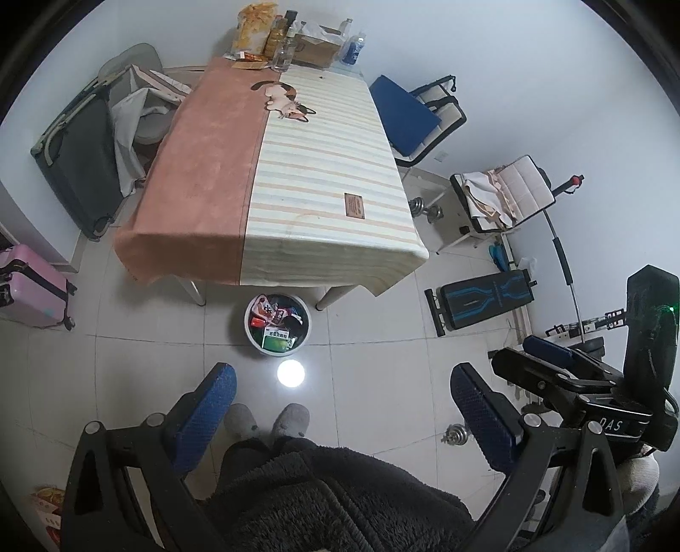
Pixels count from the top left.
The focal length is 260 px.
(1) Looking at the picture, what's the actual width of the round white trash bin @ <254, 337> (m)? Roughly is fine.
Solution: About 0.25 meters
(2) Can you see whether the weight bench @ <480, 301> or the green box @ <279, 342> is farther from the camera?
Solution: The weight bench
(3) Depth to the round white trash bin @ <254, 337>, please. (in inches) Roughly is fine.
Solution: About 35 inches
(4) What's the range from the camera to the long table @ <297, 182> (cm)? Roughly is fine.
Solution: About 59 centimeters
